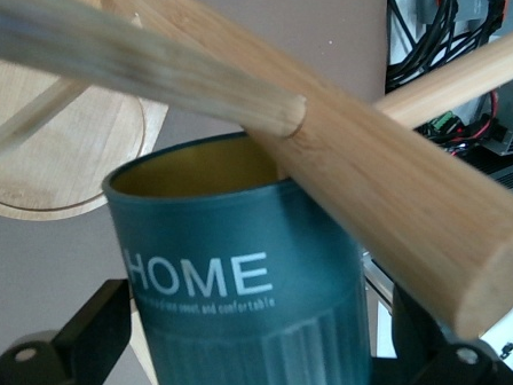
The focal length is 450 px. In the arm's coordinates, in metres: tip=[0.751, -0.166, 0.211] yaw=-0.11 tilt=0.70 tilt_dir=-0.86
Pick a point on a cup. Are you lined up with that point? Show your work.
Cup: at (246, 283)
Going straight down, the gripper lands at: (120, 103)
Error right in the picture ≈ -0.018 m (measured parallel to the ground, though from here the point appears right of the landing spot)
Error up in the picture ≈ 0.054 m (measured parallel to the ground, though from here the point appears below the landing spot)
Picture right, in the arm's axes = (cos(yaw), sin(yaw)) = (cos(-0.11), sin(-0.11)) = (0.994, -0.110)
Picture up, in the arm's axes = (-sin(yaw), cos(yaw)) = (0.110, 0.994)
Move = error right · picture right + error up · picture up = -0.018 · (0.994, -0.110) + 0.054 · (0.110, 0.994) = (-0.012, 0.056) m
Goal = tip + move = (0.751, -0.166) + (-0.012, 0.056) = (0.739, -0.110) m
Length of the move = √((-0.012)² + 0.056²) = 0.057 m
Lined up (within 0.02 m)? 0.057 ≥ 0.02, so no
